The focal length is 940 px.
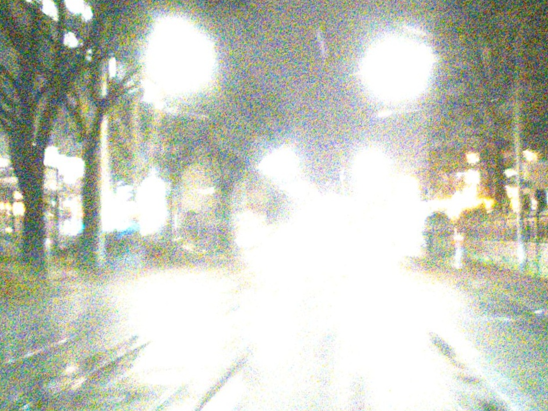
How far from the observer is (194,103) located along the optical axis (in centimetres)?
4203

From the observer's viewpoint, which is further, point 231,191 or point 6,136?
point 231,191

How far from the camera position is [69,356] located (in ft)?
39.8

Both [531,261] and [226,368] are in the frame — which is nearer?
[226,368]

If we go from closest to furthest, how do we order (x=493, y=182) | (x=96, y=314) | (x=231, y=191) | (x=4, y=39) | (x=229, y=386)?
(x=229, y=386) → (x=96, y=314) → (x=4, y=39) → (x=493, y=182) → (x=231, y=191)

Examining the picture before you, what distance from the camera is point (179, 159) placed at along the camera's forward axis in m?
49.6

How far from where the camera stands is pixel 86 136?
34.8 m

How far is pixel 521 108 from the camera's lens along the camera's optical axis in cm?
3445

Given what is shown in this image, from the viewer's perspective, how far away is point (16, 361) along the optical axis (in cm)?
1150

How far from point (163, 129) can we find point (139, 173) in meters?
6.68

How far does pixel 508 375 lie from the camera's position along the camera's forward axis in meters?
10.2

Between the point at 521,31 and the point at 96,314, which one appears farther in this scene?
the point at 521,31

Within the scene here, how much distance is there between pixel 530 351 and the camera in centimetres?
1203

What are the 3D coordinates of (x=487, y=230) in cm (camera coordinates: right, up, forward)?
(1034, -116, 4494)

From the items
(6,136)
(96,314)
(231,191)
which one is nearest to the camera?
(96,314)

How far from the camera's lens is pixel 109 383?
9813mm

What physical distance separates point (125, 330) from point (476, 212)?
121ft

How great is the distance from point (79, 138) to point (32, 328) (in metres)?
24.8

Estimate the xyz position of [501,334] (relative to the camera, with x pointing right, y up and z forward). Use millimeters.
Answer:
(3502, -1901, 14230)

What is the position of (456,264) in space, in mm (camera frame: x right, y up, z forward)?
(7886, -2439, 40291)

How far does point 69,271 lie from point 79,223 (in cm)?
166

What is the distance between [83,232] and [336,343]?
23.0 meters

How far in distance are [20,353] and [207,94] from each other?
101 feet
